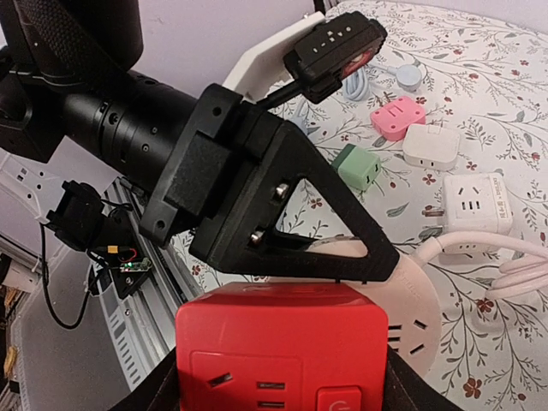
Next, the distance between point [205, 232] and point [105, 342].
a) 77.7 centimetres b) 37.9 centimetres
b)
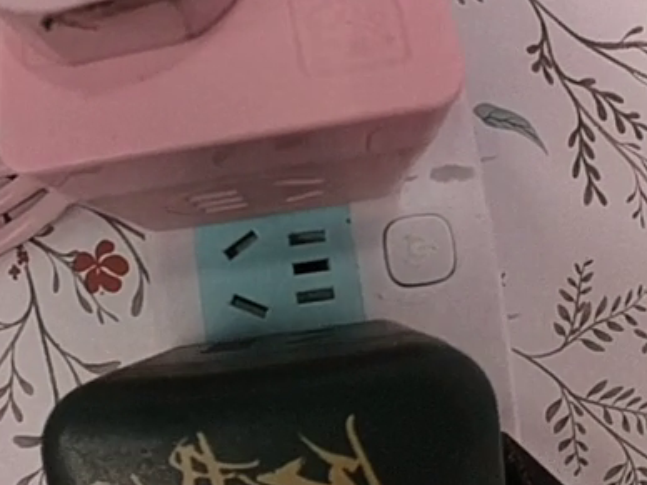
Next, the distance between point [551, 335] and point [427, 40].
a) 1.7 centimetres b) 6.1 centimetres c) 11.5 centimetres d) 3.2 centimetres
c)
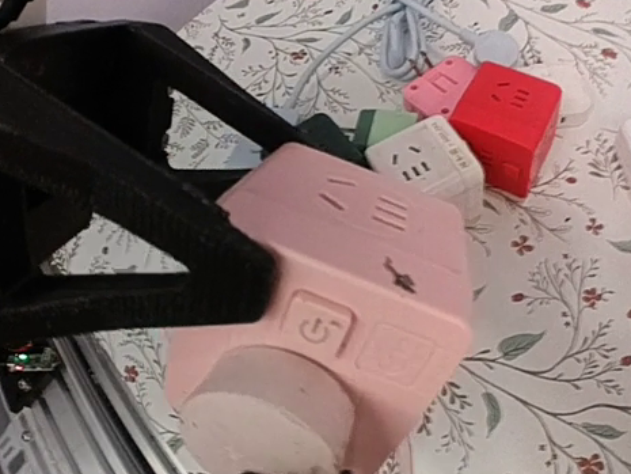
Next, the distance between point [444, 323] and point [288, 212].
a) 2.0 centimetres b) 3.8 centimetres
b)
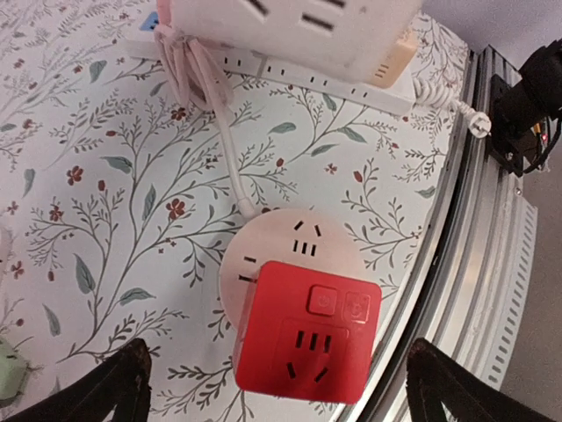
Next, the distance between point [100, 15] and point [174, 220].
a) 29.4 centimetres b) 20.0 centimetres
a)
